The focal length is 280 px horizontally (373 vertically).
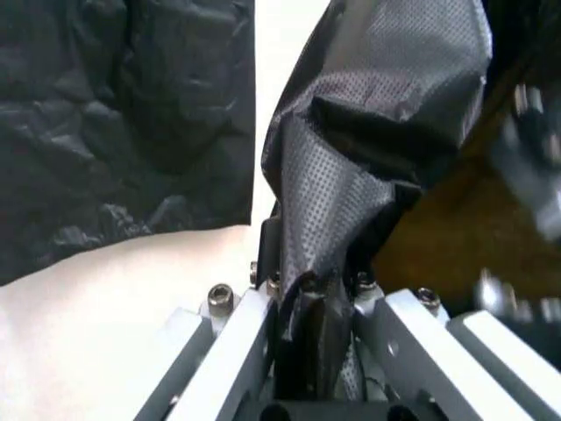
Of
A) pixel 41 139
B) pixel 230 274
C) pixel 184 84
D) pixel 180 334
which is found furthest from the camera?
pixel 230 274

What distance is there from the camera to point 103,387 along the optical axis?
390 mm

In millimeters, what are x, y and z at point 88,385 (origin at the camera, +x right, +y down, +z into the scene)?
(-259, 176, 377)

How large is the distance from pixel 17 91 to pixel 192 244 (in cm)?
22.6

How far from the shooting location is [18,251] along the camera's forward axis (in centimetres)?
26.5

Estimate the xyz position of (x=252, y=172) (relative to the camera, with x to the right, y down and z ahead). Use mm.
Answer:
(-40, -42, 406)

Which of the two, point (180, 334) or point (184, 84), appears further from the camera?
point (184, 84)

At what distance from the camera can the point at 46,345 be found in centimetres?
34.0

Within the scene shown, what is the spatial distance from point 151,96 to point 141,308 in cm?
21.7

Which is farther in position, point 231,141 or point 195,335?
point 231,141

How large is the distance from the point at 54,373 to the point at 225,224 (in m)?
0.255

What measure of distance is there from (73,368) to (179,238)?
0.595ft

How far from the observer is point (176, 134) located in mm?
345

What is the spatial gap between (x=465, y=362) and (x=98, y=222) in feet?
1.185

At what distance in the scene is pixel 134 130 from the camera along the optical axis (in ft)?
1.073

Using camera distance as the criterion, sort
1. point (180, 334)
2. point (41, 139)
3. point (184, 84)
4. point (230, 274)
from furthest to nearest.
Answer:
point (230, 274)
point (184, 84)
point (41, 139)
point (180, 334)

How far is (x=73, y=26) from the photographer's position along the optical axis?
268 millimetres

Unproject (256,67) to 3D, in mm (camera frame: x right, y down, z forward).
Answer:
(-34, -153, 403)

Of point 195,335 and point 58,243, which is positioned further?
point 58,243

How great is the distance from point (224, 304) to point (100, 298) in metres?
0.350

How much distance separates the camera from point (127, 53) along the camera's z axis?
0.991 ft

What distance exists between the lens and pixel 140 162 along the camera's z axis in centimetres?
33.9

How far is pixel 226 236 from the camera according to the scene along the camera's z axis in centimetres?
43.8
